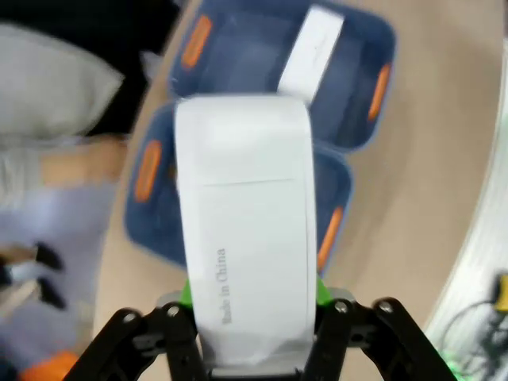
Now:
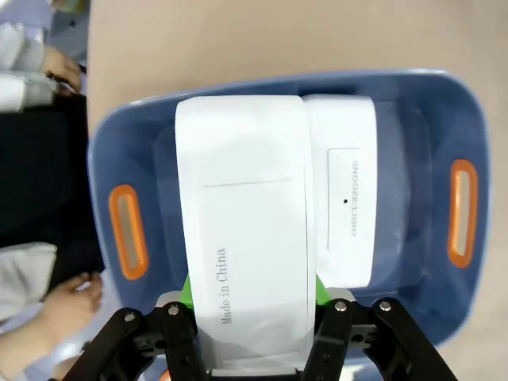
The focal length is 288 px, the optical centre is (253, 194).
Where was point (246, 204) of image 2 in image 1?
moved
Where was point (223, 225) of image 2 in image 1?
moved
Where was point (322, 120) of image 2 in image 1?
[316, 19]
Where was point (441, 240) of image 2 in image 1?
[366, 118]
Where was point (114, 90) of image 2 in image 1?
out of view
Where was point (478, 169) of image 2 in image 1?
[389, 66]
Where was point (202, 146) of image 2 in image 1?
moved
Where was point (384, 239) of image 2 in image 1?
[332, 114]
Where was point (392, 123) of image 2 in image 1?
[356, 56]
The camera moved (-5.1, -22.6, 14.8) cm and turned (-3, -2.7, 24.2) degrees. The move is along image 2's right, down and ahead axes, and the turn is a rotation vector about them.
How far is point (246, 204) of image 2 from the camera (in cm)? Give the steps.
Same point in image 1: it moved, so can't triangulate
Depth by eye ≈ 10.4 cm
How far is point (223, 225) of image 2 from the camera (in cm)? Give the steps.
Same point in image 1: it moved, so can't triangulate
Depth by eye ≈ 10.4 cm
